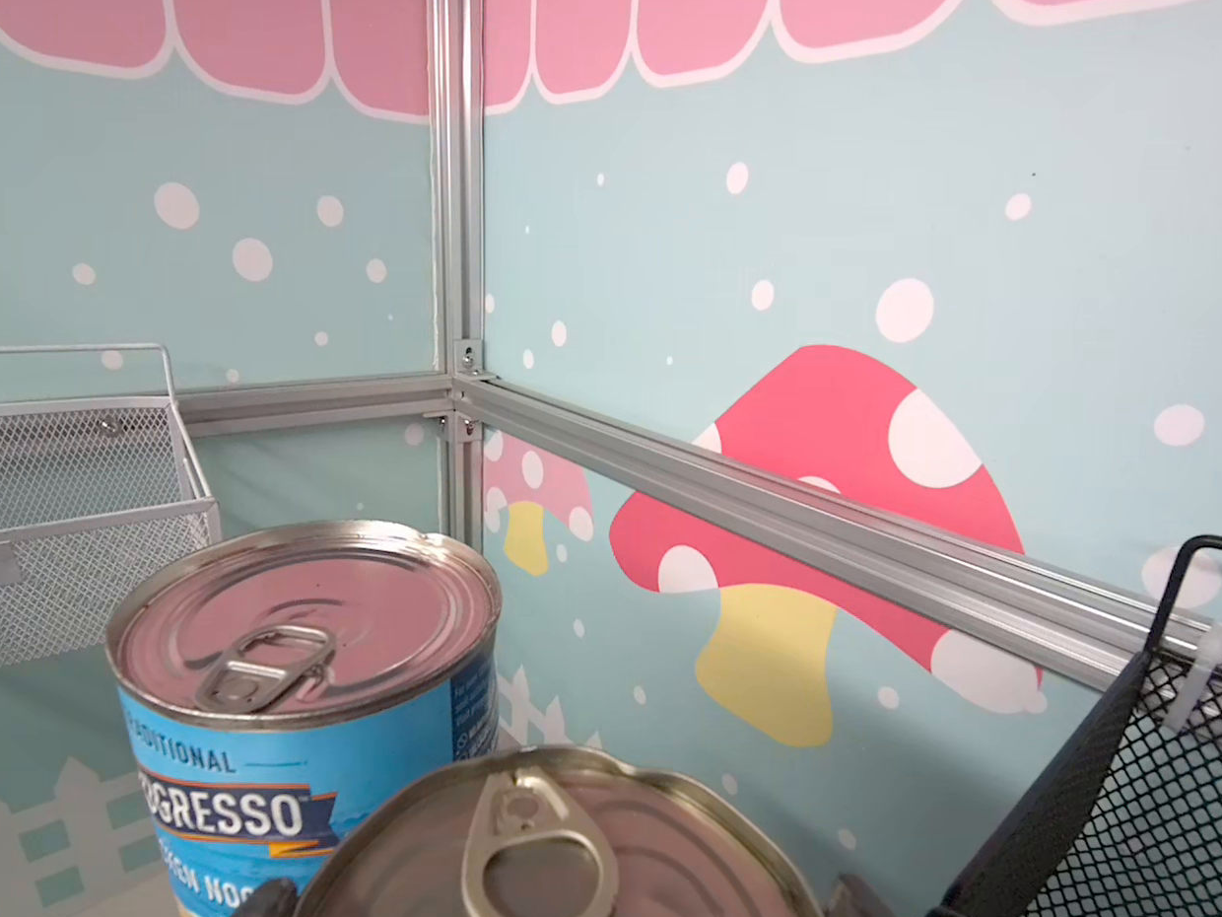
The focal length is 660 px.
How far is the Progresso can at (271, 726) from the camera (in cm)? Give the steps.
Physical size ≈ 7.2 cm
Edges: (139, 767), (490, 660)
Apparent size = √((490 - 139)² + (767 - 660)²) = 367 px
Distance from the camera = focal length · physical size / apparent size = 660 · 7.2 / 367 = 12.9 cm
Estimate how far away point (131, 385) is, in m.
0.49
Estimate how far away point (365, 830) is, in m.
0.10
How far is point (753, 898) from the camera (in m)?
0.10
